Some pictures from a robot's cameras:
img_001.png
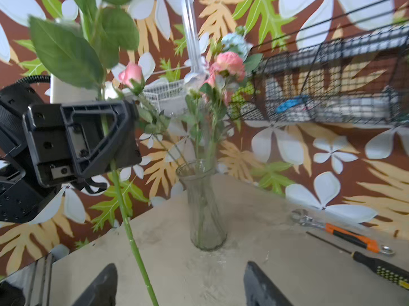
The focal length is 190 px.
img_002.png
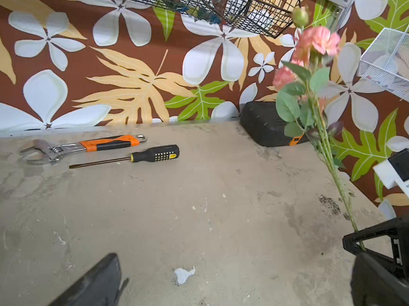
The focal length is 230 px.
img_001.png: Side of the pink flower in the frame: left.
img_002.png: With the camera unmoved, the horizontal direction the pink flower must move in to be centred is left.
